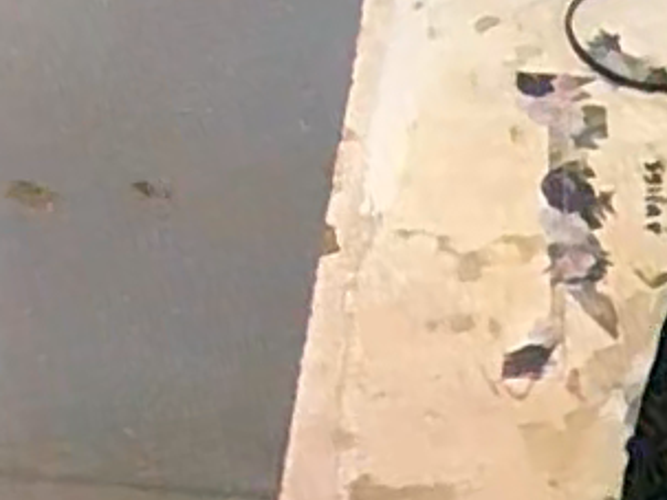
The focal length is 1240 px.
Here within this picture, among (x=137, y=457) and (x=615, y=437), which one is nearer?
(x=615, y=437)

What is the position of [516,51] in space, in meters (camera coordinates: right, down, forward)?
(0.093, -0.101, 0.624)

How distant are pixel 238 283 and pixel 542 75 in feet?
1.813

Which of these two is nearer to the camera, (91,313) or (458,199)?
(458,199)

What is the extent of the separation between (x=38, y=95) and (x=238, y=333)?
1.007 ft

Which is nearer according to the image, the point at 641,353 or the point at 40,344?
the point at 641,353

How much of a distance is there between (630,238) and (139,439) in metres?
0.797

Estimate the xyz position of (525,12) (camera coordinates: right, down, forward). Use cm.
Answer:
(10.1, -12.6, 64.4)

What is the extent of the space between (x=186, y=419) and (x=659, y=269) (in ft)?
2.525

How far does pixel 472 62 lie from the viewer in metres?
0.615

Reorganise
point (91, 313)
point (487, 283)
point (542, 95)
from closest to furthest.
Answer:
point (487, 283) → point (542, 95) → point (91, 313)

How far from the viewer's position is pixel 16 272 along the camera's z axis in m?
1.135

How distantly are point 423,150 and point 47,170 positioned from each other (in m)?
0.528

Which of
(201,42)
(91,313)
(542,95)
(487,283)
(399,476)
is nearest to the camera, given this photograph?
(399,476)

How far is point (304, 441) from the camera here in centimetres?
48.1

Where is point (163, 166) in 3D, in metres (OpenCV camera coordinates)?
(-0.135, -0.069, 1.024)

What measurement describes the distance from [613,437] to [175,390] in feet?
2.539

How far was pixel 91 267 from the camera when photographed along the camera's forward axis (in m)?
1.110

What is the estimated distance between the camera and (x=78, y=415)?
4.064 feet

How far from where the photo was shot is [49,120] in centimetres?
99.0

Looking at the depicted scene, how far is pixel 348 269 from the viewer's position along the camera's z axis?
54.0 cm

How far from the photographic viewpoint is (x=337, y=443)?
48.3 centimetres

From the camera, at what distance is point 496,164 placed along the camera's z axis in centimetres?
56.8
